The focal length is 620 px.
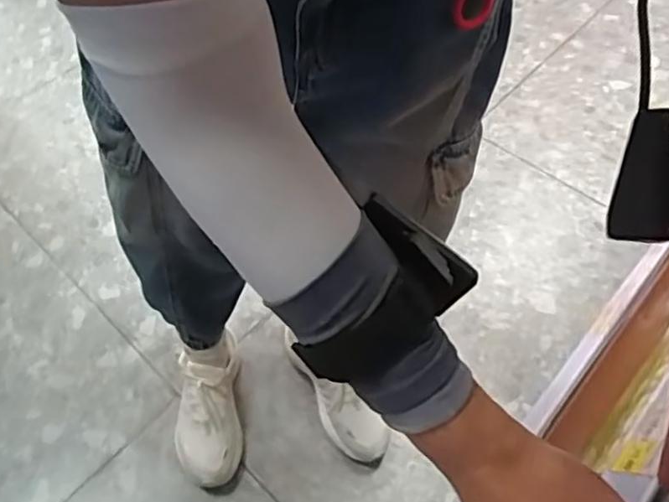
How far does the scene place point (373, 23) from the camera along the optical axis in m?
0.421

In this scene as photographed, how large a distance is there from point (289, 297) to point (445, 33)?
27.6 centimetres

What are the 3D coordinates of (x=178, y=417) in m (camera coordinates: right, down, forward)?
(-0.241, 0.250, 0.944)

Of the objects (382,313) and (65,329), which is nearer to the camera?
(382,313)

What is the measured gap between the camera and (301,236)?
0.264m

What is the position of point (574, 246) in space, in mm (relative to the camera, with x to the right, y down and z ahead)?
(439, -16, 1232)

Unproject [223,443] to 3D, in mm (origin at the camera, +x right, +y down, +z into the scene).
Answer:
(-160, 267, 885)

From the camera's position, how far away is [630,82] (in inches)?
56.66

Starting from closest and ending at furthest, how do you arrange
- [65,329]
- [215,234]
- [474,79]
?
1. [215,234]
2. [474,79]
3. [65,329]

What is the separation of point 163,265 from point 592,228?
89.8cm

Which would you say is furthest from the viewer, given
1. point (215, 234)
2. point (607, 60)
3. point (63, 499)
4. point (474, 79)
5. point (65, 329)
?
point (607, 60)

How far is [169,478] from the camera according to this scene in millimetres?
911

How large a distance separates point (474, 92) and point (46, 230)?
2.943 feet

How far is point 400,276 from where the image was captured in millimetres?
288

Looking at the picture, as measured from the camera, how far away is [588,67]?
1504mm

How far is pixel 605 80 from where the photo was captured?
4.832 ft

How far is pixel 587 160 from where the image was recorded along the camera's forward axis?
4.460ft

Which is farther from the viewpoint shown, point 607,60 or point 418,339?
point 607,60

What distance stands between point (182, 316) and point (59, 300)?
0.389m

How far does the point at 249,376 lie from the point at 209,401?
12.1 centimetres

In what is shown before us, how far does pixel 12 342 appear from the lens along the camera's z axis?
99.2 cm

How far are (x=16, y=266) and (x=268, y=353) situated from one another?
500 mm
